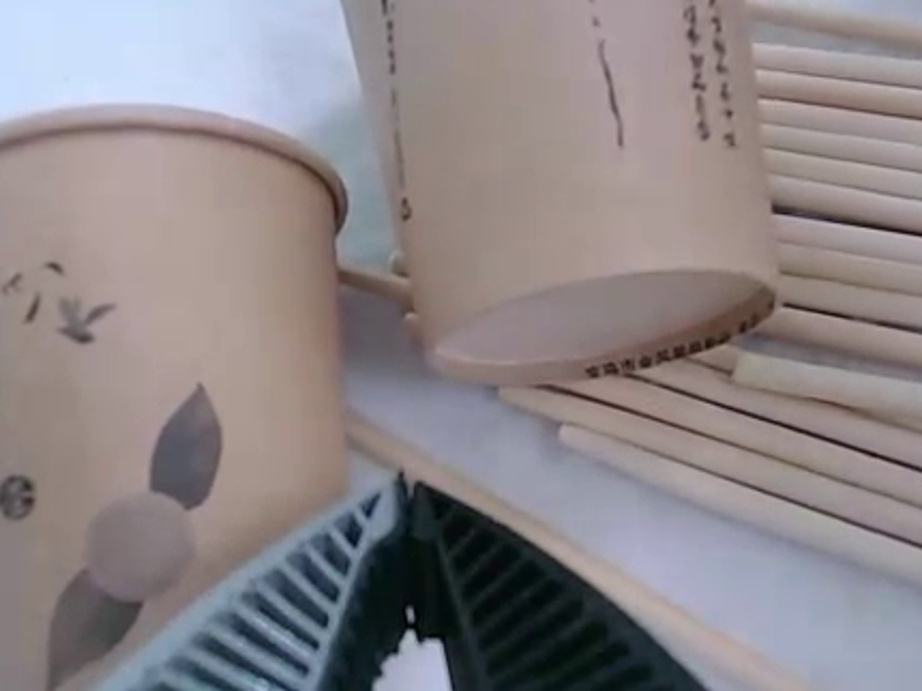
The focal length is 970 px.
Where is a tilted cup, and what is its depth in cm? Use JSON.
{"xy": [554, 84], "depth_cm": 11.9}
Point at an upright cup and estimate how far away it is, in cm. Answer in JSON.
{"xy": [101, 383], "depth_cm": 12.7}
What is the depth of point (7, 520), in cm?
12.7
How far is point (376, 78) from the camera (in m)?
0.136
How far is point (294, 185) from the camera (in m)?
0.146
